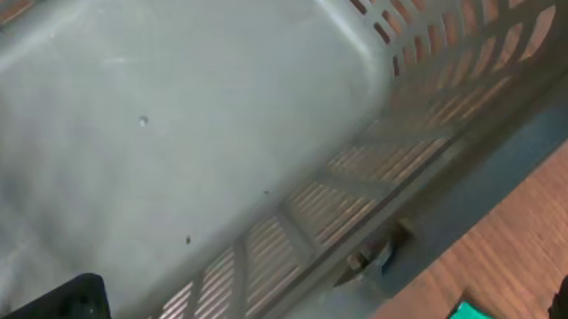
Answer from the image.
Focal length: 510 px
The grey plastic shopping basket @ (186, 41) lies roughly 35 centimetres from the fingertips.
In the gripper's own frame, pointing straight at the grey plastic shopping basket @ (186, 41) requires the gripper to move down.
